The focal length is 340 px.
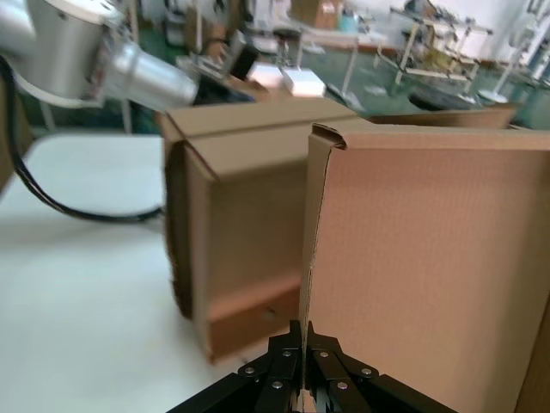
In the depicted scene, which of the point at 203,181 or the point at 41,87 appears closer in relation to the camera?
the point at 203,181

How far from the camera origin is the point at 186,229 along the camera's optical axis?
0.30 metres

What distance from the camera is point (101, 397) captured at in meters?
0.32

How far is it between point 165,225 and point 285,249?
0.11 meters

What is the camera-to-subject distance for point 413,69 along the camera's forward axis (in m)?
4.30

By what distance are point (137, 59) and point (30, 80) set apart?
0.11m

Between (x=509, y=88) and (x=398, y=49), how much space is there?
65.23 inches

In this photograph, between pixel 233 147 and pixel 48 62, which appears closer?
pixel 233 147

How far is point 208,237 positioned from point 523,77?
20.439 ft

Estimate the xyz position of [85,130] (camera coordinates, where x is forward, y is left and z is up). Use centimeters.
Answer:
(210.2, 120.4, 49.2)

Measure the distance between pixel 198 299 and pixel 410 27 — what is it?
5.16 meters

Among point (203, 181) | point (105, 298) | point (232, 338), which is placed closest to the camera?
point (203, 181)

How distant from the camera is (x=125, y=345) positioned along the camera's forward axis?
36.1cm

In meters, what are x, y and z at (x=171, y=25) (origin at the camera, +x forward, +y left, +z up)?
(3.334, 1.053, 1.828)

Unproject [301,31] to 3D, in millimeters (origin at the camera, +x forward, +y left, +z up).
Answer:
(2633, -192, 1392)

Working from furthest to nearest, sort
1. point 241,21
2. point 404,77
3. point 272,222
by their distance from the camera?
1. point 404,77
2. point 241,21
3. point 272,222

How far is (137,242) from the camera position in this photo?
0.48 meters

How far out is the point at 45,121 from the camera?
6.606 feet

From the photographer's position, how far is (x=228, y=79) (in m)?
0.41

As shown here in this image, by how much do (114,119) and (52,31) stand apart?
2.19m

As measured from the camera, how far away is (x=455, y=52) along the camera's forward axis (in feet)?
14.27

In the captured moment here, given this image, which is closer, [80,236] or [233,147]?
[233,147]

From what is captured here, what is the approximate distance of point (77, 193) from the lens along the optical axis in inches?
21.12
